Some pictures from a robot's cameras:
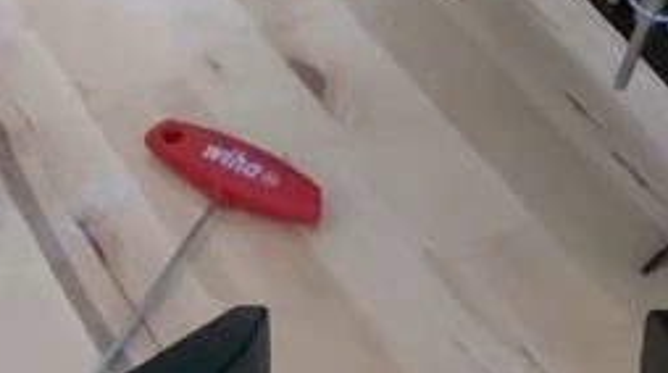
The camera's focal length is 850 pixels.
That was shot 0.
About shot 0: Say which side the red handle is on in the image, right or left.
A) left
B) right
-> A)
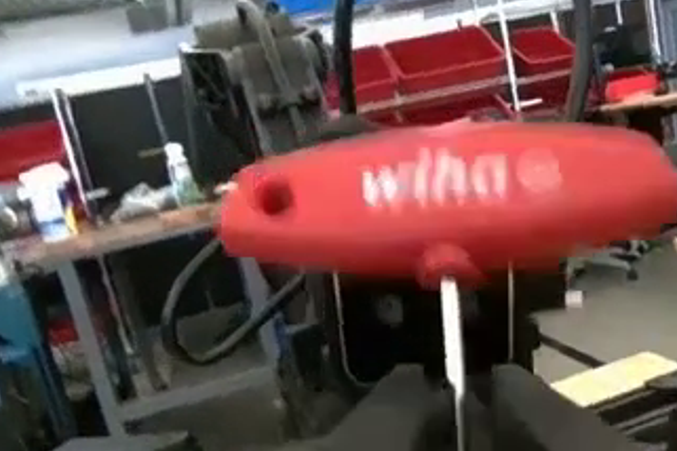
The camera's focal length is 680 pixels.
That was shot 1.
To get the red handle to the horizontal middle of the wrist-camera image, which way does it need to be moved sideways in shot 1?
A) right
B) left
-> B)
